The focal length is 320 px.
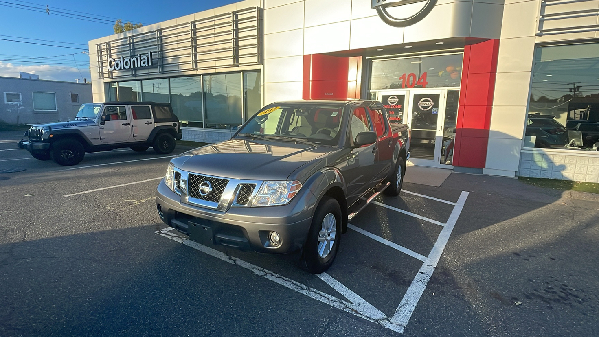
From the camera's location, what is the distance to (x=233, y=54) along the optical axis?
1318 cm

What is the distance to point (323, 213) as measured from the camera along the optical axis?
3206 millimetres

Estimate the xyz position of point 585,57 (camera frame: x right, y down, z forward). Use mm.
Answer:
(6978, -2716, 7854)

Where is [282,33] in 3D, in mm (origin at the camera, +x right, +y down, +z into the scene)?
(-610, -4794, 11505)

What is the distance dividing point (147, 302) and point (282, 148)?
2035 mm

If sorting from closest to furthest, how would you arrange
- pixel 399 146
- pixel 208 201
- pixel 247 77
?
pixel 208 201
pixel 399 146
pixel 247 77

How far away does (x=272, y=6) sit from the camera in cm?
1161

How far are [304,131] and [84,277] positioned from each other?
295 centimetres

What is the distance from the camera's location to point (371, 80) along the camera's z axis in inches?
432

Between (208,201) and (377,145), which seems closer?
(208,201)

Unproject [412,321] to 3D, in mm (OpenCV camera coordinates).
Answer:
(943, 1281, 2704)

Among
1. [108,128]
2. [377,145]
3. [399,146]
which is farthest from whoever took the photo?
[108,128]

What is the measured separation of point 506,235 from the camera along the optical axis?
4665 mm

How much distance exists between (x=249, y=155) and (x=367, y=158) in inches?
71.1

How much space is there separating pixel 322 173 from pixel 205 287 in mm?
1589

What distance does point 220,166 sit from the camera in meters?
3.17

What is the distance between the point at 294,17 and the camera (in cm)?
1107

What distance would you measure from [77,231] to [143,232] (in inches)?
34.9

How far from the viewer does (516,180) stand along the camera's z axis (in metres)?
8.27

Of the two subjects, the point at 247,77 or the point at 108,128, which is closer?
the point at 108,128

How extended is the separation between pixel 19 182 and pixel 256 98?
836 cm

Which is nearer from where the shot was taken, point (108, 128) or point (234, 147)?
point (234, 147)

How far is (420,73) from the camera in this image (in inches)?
394
